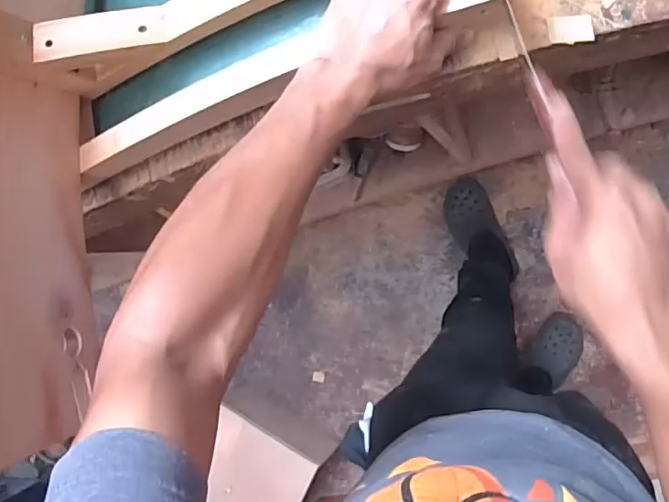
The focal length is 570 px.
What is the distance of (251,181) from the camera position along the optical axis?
329 millimetres

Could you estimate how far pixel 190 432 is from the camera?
261mm

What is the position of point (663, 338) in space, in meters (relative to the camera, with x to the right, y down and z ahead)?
(0.198, 0.055, 0.299)

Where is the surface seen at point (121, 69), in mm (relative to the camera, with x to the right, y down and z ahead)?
(-210, -165, 489)

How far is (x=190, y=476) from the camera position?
0.241 m

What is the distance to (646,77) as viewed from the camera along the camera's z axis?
917 mm

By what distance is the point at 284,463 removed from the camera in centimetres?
118.5

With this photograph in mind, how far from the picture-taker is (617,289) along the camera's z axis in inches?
11.94

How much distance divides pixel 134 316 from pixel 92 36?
0.286 metres

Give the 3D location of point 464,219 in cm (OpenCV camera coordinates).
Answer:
(29.5, -7.1, 126.7)

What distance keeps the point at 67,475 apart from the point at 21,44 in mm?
355

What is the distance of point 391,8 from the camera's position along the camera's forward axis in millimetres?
369

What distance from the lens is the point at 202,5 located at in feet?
1.515

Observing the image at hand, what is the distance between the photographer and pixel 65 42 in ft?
1.399
